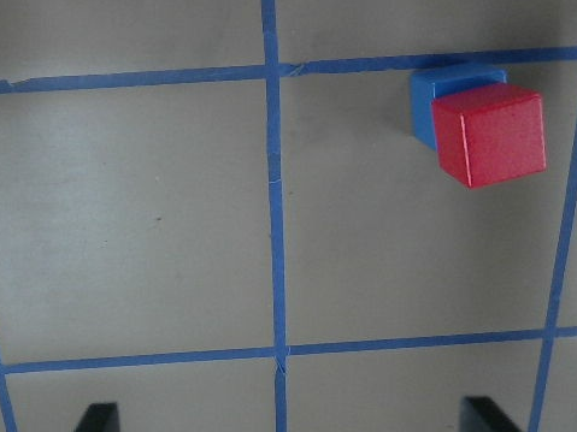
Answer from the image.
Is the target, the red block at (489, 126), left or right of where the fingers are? Right
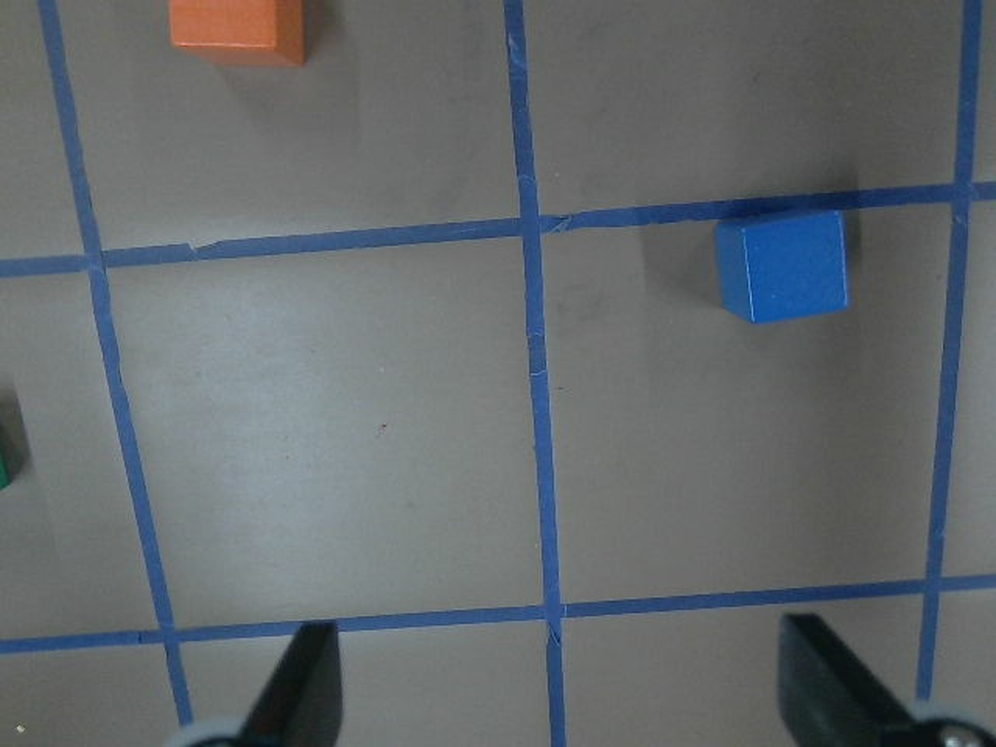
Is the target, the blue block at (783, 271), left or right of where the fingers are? Right
